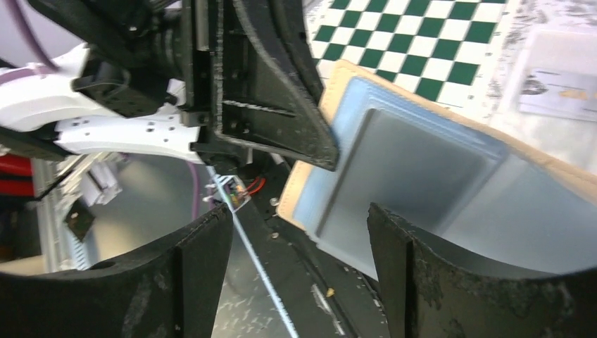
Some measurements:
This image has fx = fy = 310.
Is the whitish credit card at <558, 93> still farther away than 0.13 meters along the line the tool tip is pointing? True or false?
true
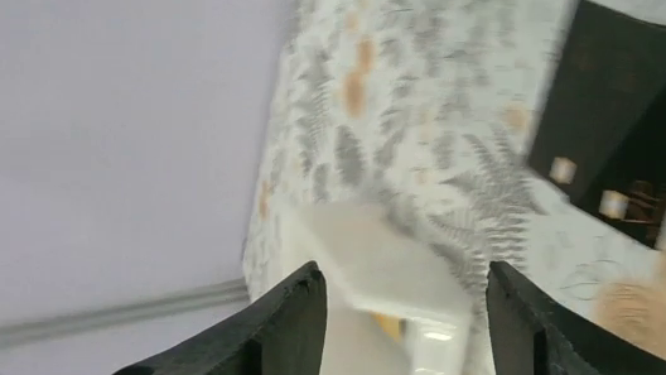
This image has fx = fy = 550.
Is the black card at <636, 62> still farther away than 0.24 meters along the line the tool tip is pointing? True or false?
false
